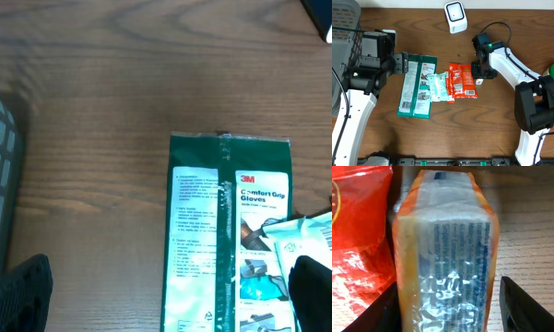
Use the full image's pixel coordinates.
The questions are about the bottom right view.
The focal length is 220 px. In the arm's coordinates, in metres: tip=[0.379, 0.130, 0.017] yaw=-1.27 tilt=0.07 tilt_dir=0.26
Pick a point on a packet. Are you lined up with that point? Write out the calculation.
Packet: pixel (448, 226)
Where the gripper would land: (446, 263)
Error right in the image ≈ 0.000 m
Error up in the image ≈ 0.043 m
Image right, in the arm's axes = (cos(yaw), sin(yaw)) = (cos(-1.27), sin(-1.27)) = (0.296, -0.955)
Image up, in the arm's axes = (-sin(yaw), cos(yaw)) = (0.955, 0.296)
Move = error right * image right + error up * image up = 0.000 * (0.296, -0.955) + 0.043 * (0.955, 0.296) = (0.041, 0.013) m
Goal = tip + move = (0.379, 0.130) + (0.041, 0.013) = (0.420, 0.143) m
Length of the move = sqrt(0.041^2 + 0.013^2) = 0.043 m
Lined up (within 0.02 m)? 0.043 >= 0.02, so no
